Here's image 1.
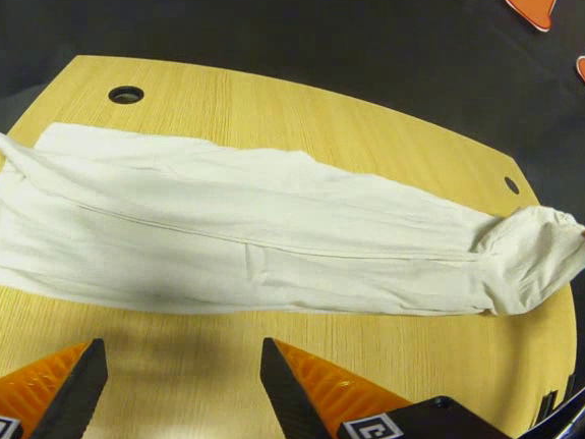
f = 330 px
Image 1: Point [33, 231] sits 24.3 centimeters from the camera.
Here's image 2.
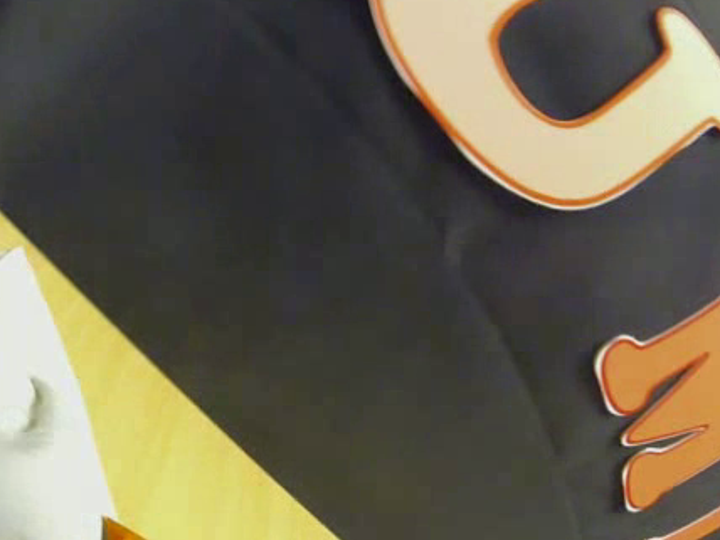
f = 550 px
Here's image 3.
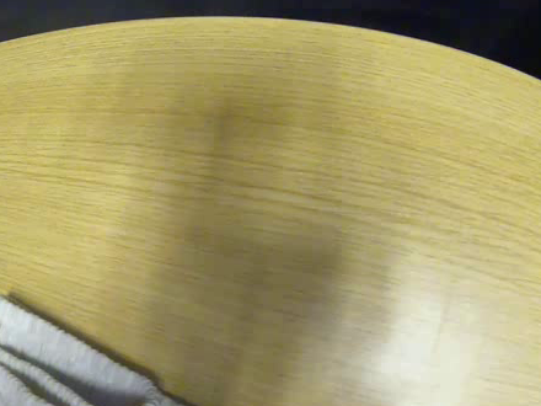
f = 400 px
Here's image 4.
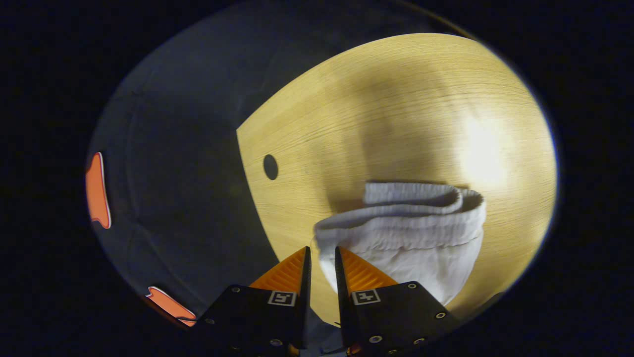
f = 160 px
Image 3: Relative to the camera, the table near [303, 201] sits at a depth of 17.0 centimeters.
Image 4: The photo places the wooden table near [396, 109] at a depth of 15.0 centimeters.
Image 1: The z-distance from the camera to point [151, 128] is 39.5 centimeters.
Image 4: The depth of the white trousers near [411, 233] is 14.0 centimeters.
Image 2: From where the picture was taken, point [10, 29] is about 35.5 centimeters away.
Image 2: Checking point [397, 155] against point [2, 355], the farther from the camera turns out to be point [397, 155].
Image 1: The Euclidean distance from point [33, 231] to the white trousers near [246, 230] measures 22.4 centimeters.
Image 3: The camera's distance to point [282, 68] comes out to 19.8 centimeters.
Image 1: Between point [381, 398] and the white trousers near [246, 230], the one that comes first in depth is point [381, 398].
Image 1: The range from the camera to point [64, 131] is 33.4 centimeters.
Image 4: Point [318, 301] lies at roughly 39.6 centimeters from the camera.
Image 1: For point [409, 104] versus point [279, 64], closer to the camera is point [279, 64].
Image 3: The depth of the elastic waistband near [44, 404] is 10.8 centimeters.
